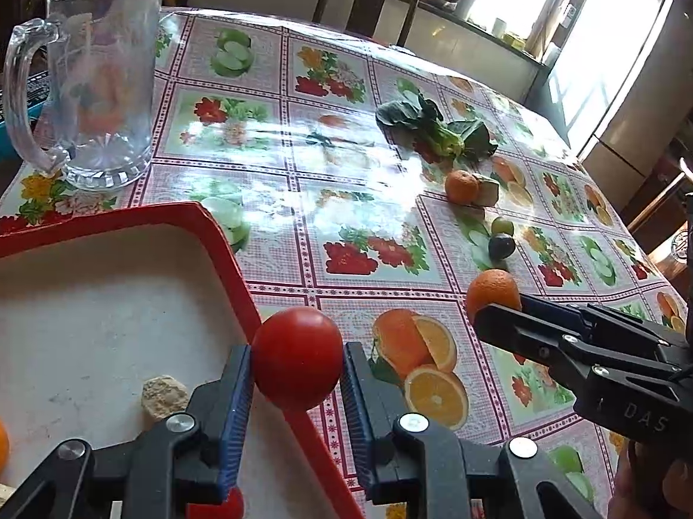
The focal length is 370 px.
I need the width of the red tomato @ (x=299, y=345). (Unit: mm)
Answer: 28 millimetres
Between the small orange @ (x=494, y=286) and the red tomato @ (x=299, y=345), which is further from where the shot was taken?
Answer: the small orange
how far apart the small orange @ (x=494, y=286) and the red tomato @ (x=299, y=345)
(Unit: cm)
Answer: 11.2 centimetres
